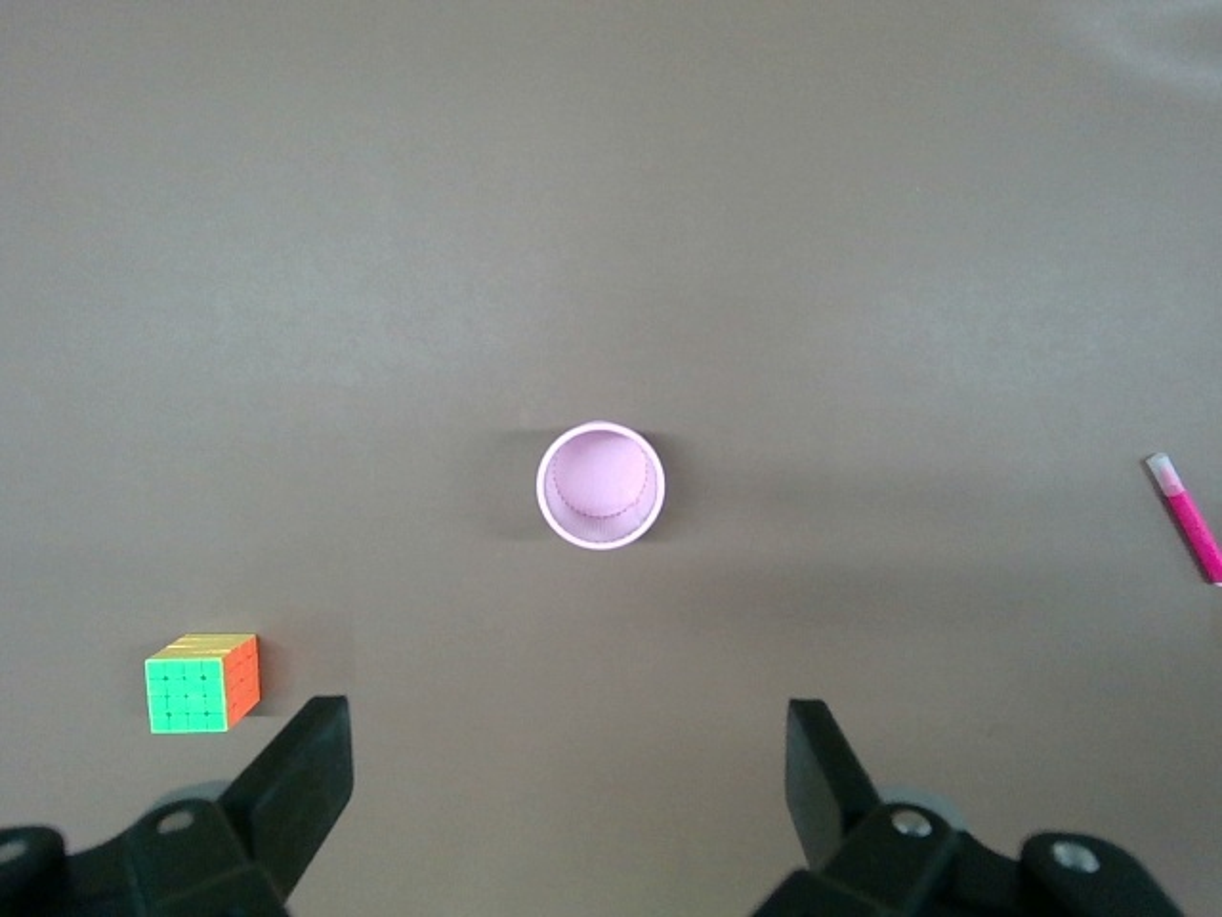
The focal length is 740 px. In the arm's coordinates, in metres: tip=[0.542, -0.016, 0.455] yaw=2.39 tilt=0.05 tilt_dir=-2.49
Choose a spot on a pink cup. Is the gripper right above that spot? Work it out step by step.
Pink cup: at (600, 486)
Spot straight below the gripper: (598, 532)
Error right in the image ≈ 0.000 m
Error up in the image ≈ 0.032 m
Image right, in the arm's axes = (cos(yaw), sin(yaw)) = (cos(2.39), sin(2.39)) = (-0.731, 0.683)
Image up, in the arm's axes = (-sin(yaw), cos(yaw)) = (-0.683, -0.731)
Move = error right * image right + error up * image up = 0.000 * (-0.731, 0.683) + 0.032 * (-0.683, -0.731) = (-0.022, -0.023) m
New position = tip + move = (0.542, -0.016) + (-0.022, -0.023) = (0.520, -0.039) m
Distance to move = sqrt((-0.022)^2 + (-0.023)^2) = 0.032 m
Lined up (within 0.02 m)? 0.032 >= 0.02, so no
